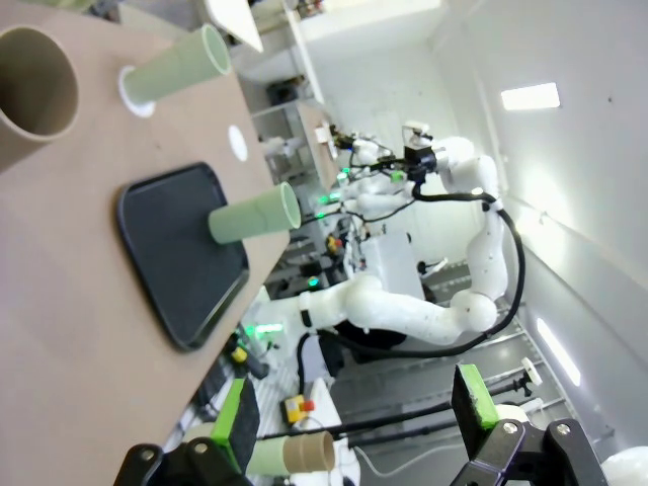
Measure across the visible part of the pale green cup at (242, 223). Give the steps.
Real size ≈ 17.6 cm
Edge pixels: (212, 236), (296, 202)
Size in pixels = sqrt((296 - 212)^2 + (236 - 202)^2) = 91 px
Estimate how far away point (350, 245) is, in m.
2.890
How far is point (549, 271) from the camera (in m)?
3.378
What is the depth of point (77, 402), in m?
0.293
